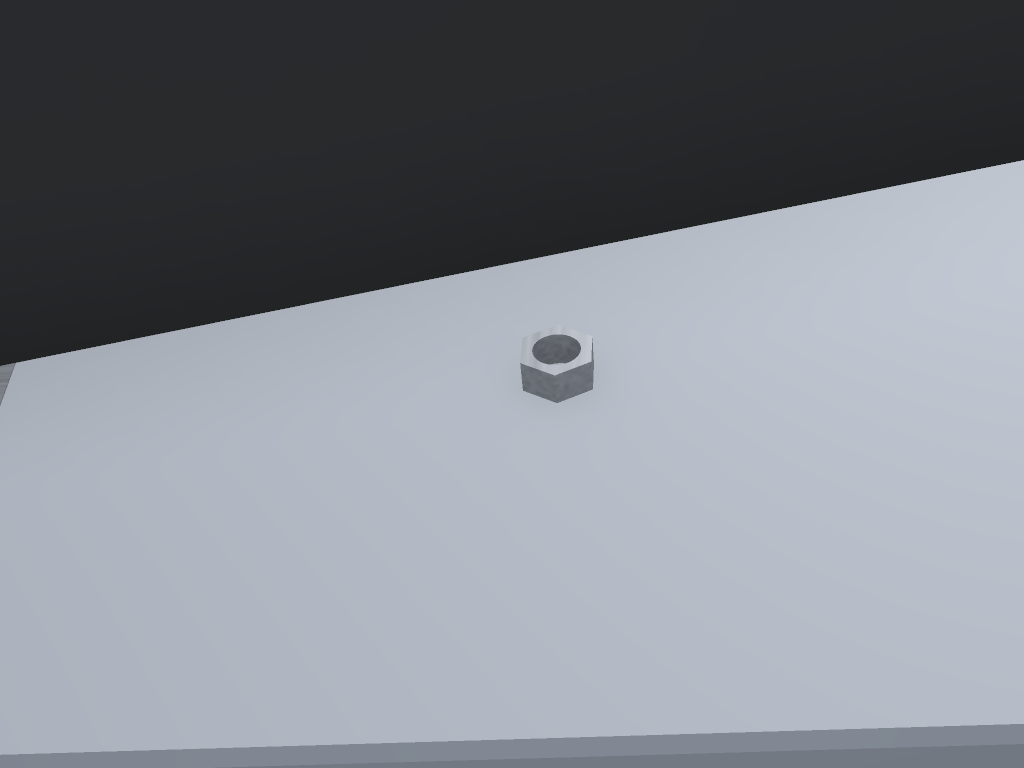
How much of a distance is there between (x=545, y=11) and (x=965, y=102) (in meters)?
0.09

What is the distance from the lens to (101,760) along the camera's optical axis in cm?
23.7

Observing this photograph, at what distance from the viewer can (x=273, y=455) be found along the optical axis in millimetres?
286

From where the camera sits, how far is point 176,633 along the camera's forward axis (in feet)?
0.83

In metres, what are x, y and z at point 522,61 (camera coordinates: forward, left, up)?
(0.297, -0.002, 0.060)

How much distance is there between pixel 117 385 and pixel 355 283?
0.165 feet

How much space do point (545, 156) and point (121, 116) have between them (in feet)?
0.26

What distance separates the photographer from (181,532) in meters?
0.27

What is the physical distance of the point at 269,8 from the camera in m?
0.28

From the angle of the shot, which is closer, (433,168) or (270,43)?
(270,43)

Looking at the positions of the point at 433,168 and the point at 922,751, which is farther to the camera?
the point at 433,168

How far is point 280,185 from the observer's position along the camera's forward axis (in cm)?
30.1

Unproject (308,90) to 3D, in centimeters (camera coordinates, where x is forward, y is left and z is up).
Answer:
(29.1, 3.7, 5.3)

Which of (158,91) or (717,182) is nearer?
(158,91)

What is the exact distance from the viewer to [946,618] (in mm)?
244

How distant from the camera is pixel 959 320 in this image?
29.9 cm

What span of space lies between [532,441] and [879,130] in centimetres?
10.3

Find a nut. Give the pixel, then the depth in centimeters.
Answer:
(554,352), 29.7 centimeters
